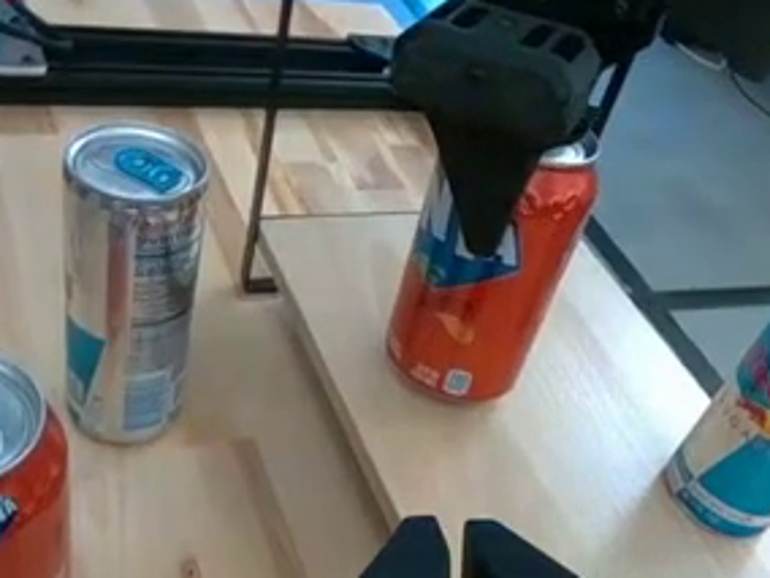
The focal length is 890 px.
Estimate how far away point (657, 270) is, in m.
2.272
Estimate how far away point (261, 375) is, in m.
0.457
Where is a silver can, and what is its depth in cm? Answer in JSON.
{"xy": [136, 166], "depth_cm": 32.6}
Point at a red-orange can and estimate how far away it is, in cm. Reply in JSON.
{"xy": [475, 297], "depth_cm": 36.9}
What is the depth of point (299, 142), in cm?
62.3
